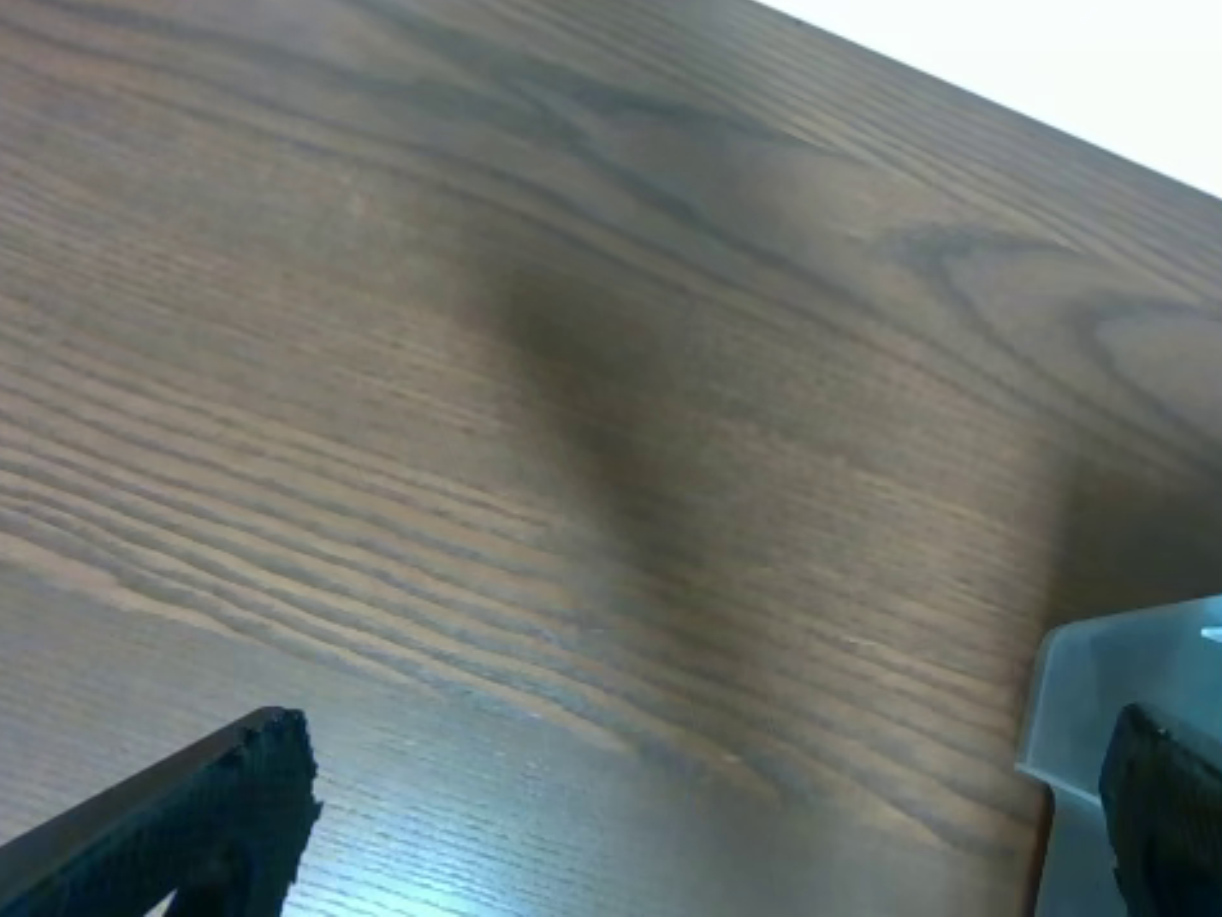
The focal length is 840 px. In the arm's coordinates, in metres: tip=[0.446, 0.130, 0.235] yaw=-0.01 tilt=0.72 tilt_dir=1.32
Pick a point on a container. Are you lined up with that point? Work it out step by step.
Container: at (1189, 658)
Spot straight below the gripper: (555, 687)
Error right in the image ≈ 0.195 m
Error up in the image ≈ 0.013 m
Image right, in the arm's axes = (cos(yaw), sin(yaw)) = (cos(-0.01), sin(-0.01)) = (1.000, -0.010)
Image up, in the arm's axes = (-sin(yaw), cos(yaw)) = (0.010, 1.000)
Move = error right × image right + error up × image up = 0.195 × (1.000, -0.010) + 0.013 × (0.010, 1.000) = (0.195, 0.011) m
Goal = tip + move = (0.446, 0.130) + (0.195, 0.011) = (0.641, 0.141) m
Distance to move = √(0.195² + 0.011²) = 0.195 m
Lined up (within 0.02 m)? 0.195 ≥ 0.02, so no
